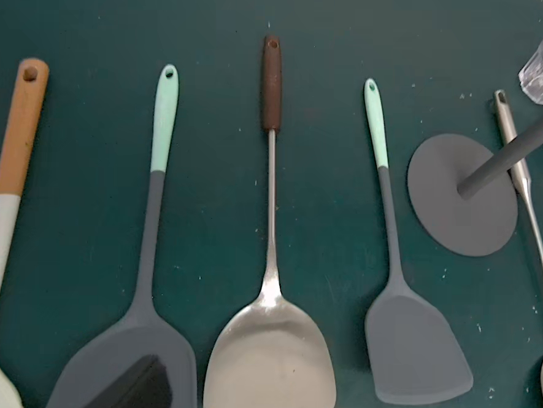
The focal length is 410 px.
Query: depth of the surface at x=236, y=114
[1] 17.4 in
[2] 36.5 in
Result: [1] 17.4 in
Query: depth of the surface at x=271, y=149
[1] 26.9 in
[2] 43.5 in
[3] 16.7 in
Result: [3] 16.7 in
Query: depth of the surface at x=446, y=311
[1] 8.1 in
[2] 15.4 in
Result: [2] 15.4 in
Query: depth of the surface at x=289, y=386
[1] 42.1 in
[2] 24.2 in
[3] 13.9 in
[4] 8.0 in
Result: [3] 13.9 in
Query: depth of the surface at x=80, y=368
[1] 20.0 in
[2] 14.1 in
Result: [2] 14.1 in
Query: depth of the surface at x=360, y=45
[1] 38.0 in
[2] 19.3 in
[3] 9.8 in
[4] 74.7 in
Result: [2] 19.3 in
